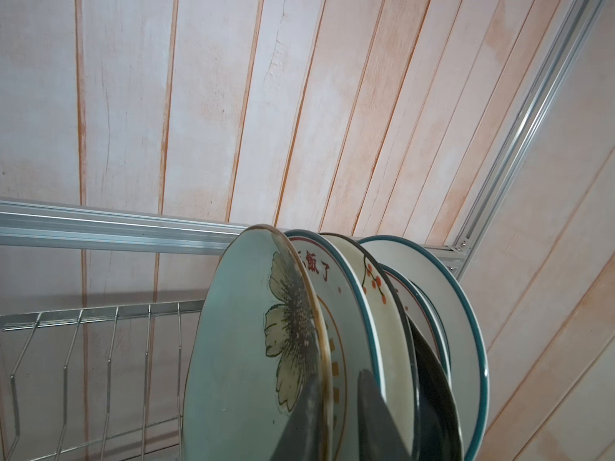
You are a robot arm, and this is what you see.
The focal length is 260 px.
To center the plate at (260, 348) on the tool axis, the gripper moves 4.8 centimeters to the left and 4.0 centimeters down.
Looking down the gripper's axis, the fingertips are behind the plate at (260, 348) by 5.0 centimeters.
